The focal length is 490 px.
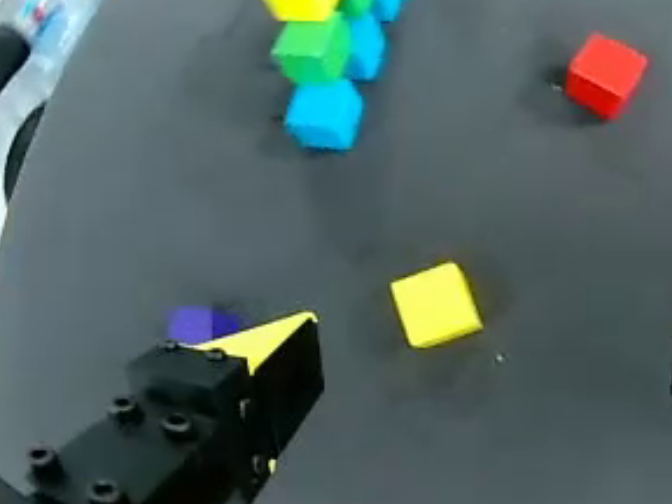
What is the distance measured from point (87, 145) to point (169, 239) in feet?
0.459

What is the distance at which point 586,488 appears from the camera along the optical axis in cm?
19.9

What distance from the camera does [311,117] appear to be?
26.1 cm

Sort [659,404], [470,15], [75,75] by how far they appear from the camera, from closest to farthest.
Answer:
[659,404]
[470,15]
[75,75]

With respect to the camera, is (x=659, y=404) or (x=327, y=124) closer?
(x=659, y=404)

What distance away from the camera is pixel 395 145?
274 mm

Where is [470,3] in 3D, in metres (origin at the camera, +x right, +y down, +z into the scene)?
(0.081, -0.159, 0.278)

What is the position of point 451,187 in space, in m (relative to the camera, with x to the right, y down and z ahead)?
(0.062, -0.034, 0.256)

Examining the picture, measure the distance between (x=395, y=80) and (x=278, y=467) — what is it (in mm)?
238

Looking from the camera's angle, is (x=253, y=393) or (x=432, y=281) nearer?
(x=253, y=393)

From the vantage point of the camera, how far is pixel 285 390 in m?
0.104

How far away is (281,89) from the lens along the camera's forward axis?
314mm

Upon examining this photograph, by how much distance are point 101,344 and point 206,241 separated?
4.70 inches

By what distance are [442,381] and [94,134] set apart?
0.333 m

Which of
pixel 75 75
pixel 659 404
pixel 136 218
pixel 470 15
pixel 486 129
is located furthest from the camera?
pixel 75 75

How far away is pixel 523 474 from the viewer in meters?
0.212

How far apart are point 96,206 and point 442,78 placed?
0.277m

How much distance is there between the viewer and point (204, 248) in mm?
307

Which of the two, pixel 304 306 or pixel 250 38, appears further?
pixel 250 38

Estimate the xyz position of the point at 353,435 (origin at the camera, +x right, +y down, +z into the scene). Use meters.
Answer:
(0.003, 0.096, 0.248)

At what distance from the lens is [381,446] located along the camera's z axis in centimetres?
24.2

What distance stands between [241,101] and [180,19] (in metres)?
0.125

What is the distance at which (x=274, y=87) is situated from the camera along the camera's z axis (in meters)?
0.316
